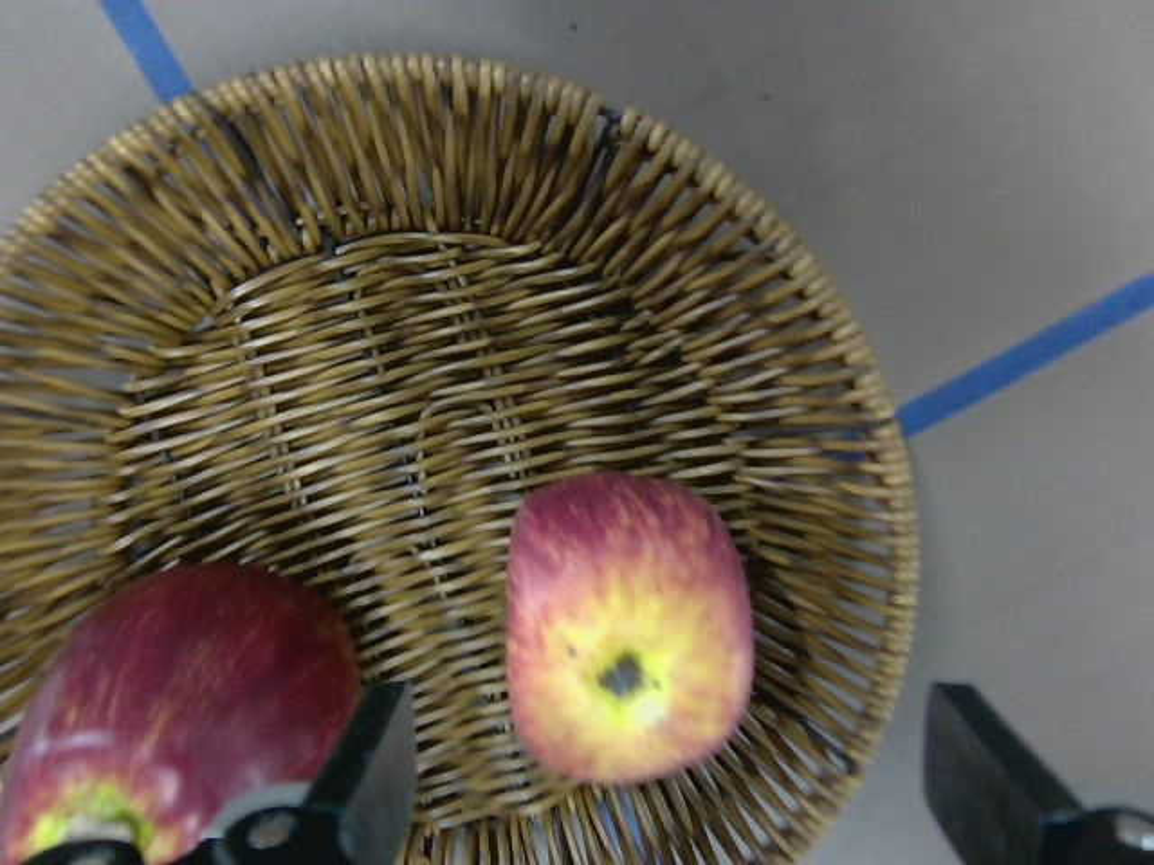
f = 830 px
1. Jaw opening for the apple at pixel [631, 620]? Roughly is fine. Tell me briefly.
I'd estimate 50 mm.
